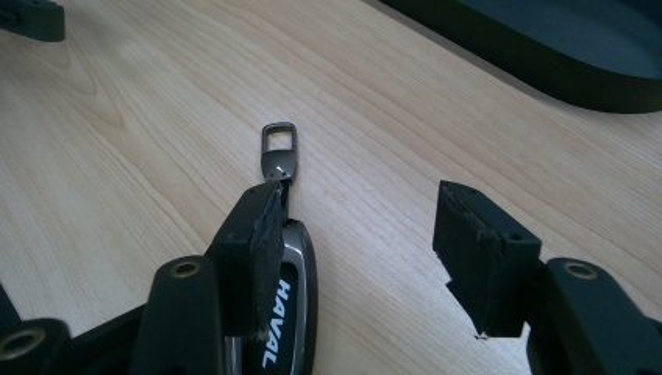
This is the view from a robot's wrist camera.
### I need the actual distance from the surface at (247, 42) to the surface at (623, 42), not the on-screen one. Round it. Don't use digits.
Twenty-six centimetres.

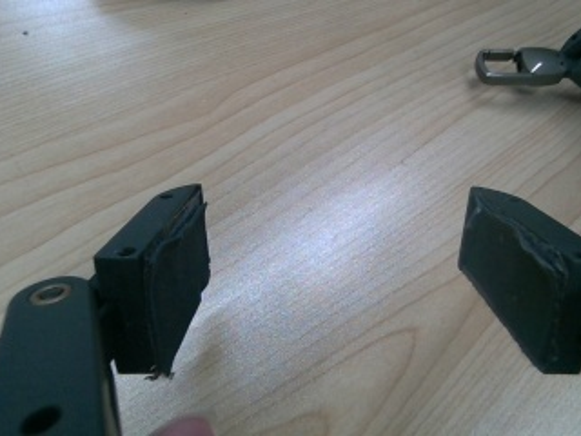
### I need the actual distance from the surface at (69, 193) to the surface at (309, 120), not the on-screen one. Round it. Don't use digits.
Ten centimetres.

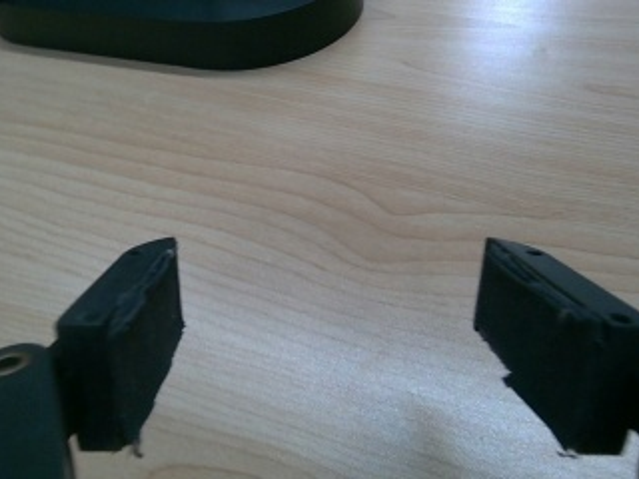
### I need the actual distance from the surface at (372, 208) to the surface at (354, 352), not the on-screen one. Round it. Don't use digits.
Six centimetres.

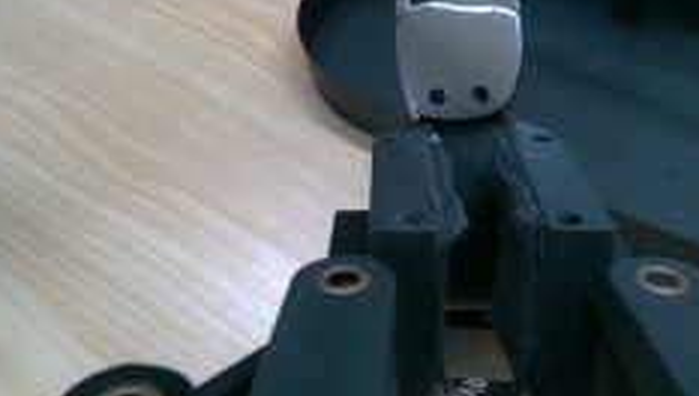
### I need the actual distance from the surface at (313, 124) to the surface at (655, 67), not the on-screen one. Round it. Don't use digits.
Seventeen centimetres.

